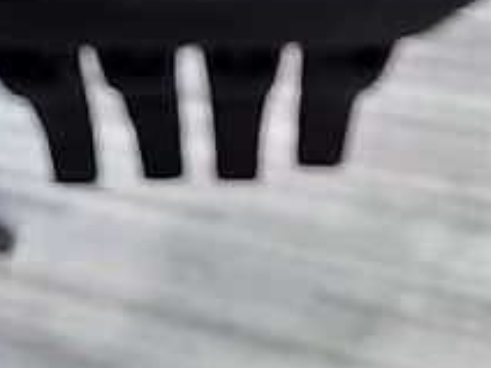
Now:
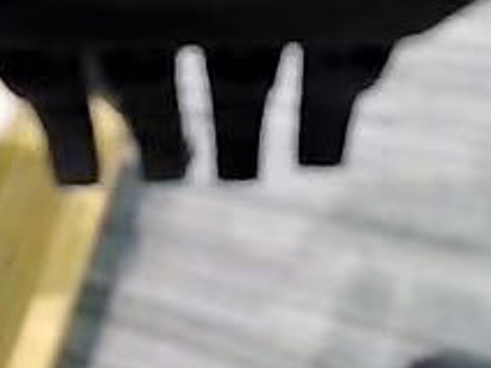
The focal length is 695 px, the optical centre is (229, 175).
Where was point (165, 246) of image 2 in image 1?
out of view
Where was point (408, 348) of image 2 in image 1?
out of view
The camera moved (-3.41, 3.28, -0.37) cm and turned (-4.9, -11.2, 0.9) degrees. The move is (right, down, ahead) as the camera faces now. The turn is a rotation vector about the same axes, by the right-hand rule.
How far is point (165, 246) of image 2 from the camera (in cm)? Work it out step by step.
In image 1: out of view, so can't triangulate
Depth by eye ≈ 67.0 cm
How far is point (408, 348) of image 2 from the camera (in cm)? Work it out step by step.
In image 1: out of view, so can't triangulate
Depth by eye ≈ 56.4 cm
